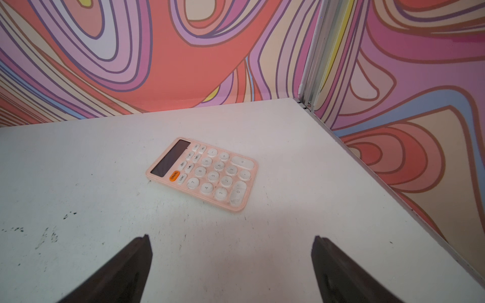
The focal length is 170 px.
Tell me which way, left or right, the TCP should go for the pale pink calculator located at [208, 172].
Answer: left
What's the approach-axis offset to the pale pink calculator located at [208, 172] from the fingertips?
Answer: approximately 5.4in
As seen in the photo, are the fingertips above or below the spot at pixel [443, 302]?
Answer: above
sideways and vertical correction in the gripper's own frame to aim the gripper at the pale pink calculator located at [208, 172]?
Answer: 1.5in left, 1.7in down
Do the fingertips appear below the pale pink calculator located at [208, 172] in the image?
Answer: yes
